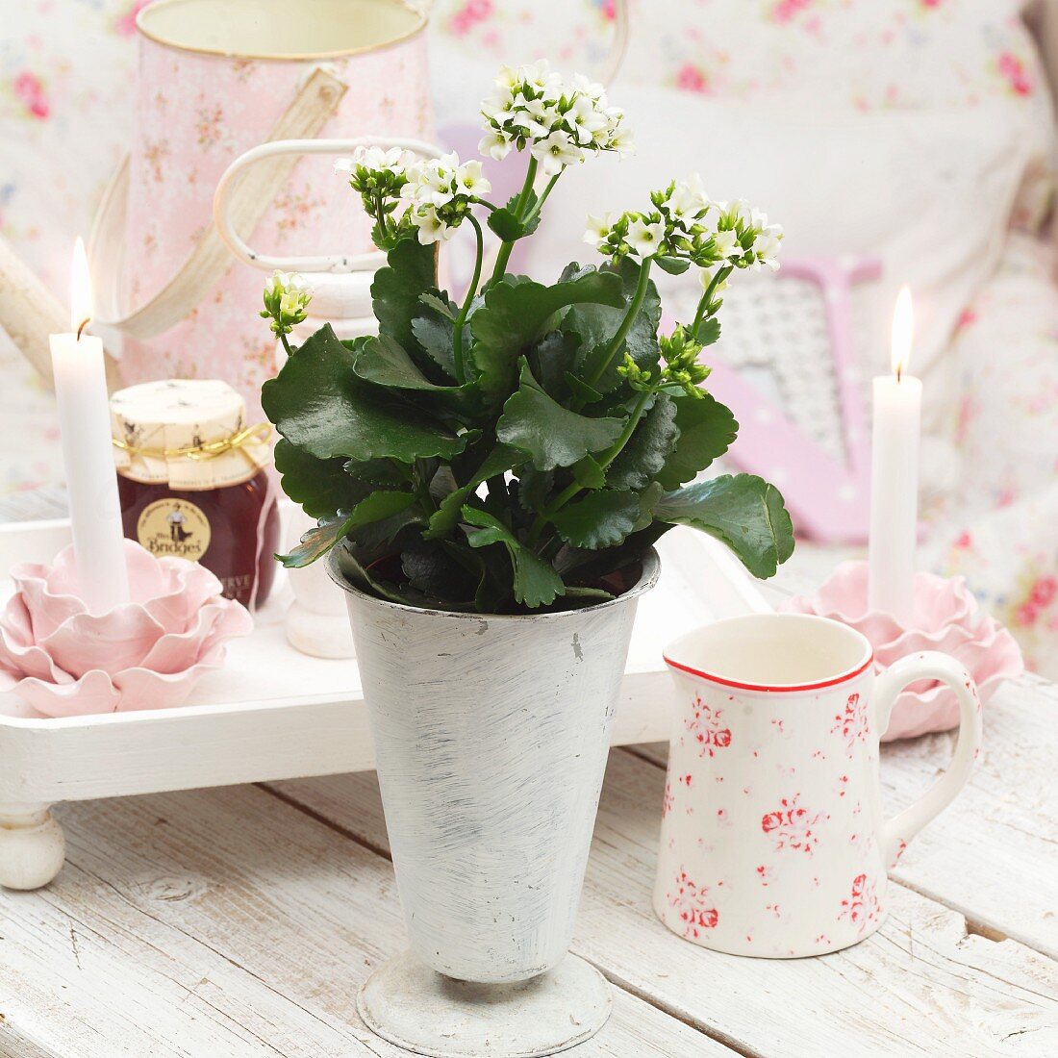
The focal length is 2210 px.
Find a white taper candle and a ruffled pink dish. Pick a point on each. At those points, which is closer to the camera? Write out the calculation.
White taper candle: pixel (88, 455), depth ≈ 85.6 cm
Ruffled pink dish: pixel (930, 632), depth ≈ 97.8 cm
Compare the depths: 85.6 < 97.8
Answer: white taper candle
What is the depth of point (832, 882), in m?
0.818
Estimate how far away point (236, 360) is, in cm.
115.9
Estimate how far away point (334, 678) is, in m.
0.936
